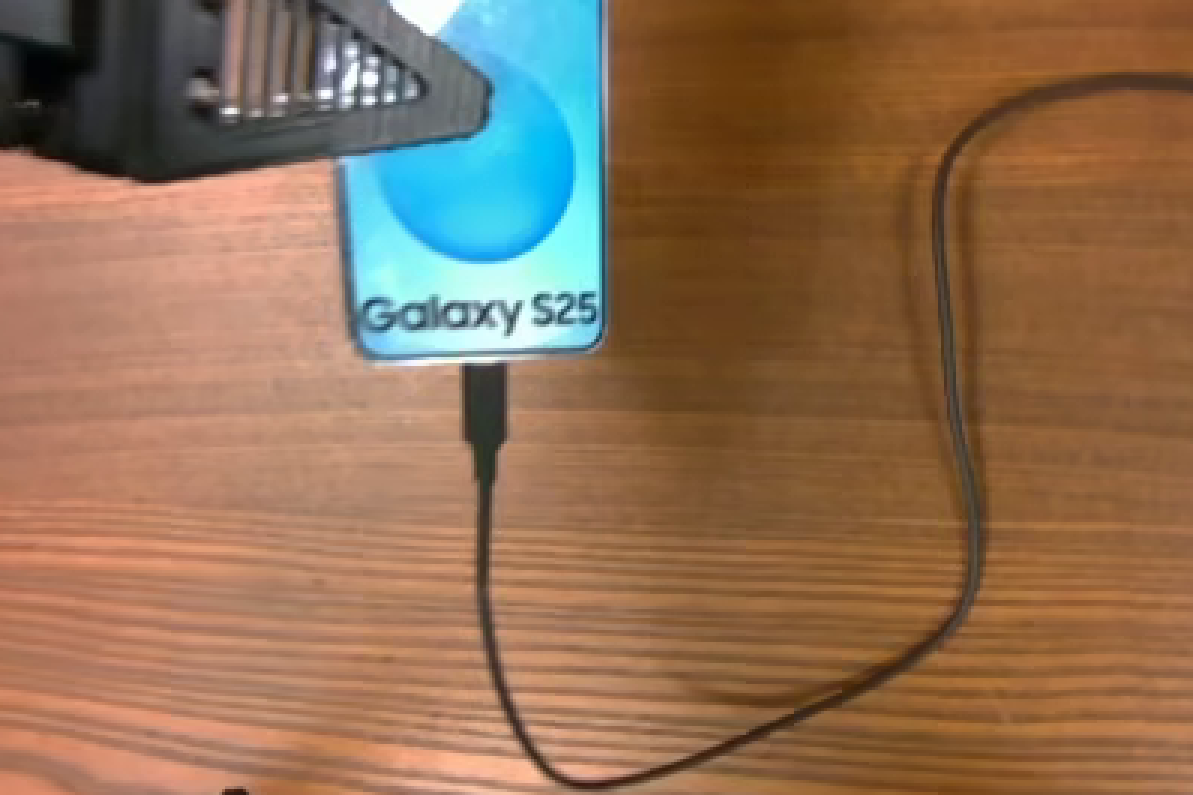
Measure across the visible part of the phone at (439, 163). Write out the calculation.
Real span ≈ 6.9 cm
Edge pixels: (340, 163), (606, 163)
Span in the image = 606 − 340 = 266 px
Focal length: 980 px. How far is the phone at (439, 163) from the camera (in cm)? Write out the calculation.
Distance from the camera = focal length × real span / span in the image = 980 × 6.9 / 266 = 25.4 cm
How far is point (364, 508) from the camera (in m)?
0.40
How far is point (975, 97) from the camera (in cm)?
33.8
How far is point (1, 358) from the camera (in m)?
0.42
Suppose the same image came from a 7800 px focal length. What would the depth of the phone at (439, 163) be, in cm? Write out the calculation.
Distance from the camera = focal length × real span / span in the image = 7800 × 6.9 / 266 = 202.3 cm
